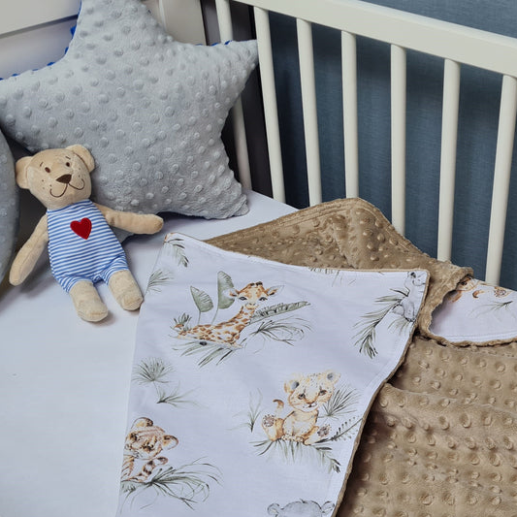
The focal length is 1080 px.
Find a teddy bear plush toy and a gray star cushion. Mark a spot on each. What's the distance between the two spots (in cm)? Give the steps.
Teddy bear plush toy: at (78, 233), depth ~ 147.4 cm
Gray star cushion: at (133, 105), depth ~ 149.0 cm
Gap across the image ~ 19.1 cm
Depth gap = 149.0 - 147.4 = 1.6 cm
Straight-line distance = sqrt(gap across the image**2 + depth gap**2) = sqrt(19.1**2 + 1.6**2) = 19.2 cm
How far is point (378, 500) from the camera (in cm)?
119.3
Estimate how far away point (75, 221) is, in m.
1.475
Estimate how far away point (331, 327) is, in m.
1.351
